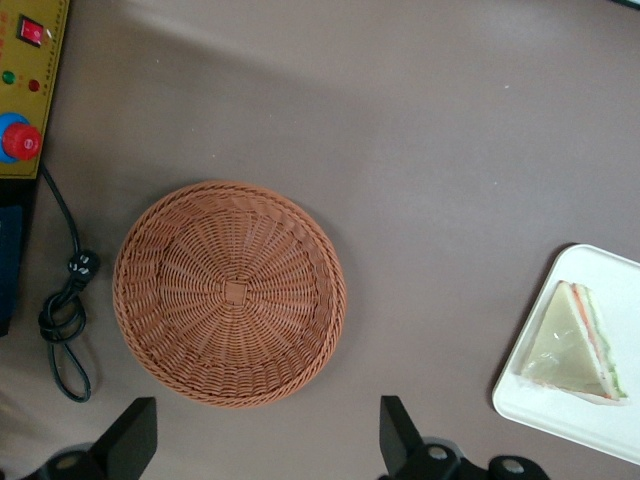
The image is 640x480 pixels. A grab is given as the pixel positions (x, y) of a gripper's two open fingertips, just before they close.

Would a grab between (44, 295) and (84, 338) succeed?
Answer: Yes

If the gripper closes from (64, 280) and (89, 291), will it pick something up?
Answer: Yes

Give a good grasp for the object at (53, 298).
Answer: [[43, 281], [92, 306]]

